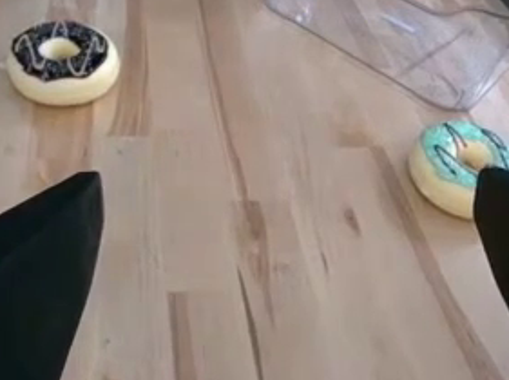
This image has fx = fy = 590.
1. What does the chocolate-iced doughnut near 64,55 measure across?
A: 43 mm
B: 80 mm
B
2. Find the depth of the chocolate-iced doughnut near 64,55.
A: 947 mm
B: 449 mm
B
